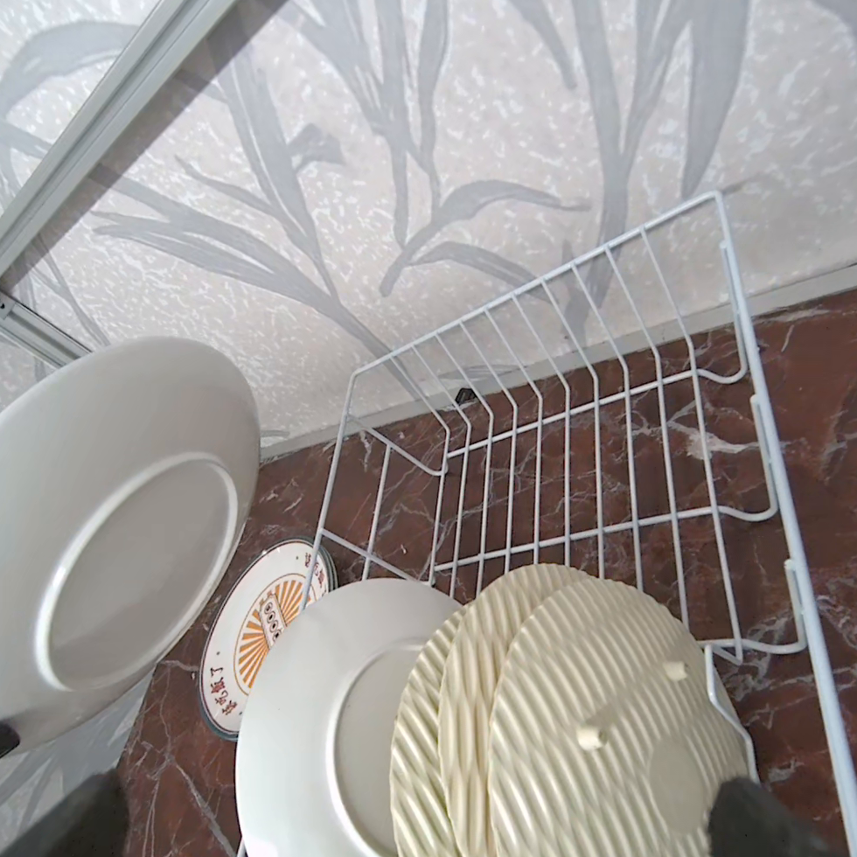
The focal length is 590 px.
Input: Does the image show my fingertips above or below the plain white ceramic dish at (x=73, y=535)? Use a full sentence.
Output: In the image, the fingertips are below the plain white ceramic dish at (x=73, y=535).
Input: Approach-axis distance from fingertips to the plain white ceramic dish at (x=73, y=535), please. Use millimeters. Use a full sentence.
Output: Depth-wise, along the approach, the plain white ceramic dish at (x=73, y=535) lies in front of the fingers by 123 millimeters.
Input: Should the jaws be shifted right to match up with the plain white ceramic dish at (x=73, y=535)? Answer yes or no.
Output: no
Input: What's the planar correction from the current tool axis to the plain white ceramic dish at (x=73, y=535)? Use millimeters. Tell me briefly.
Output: Go 128 millimeters to the left and 33 millimeters down.
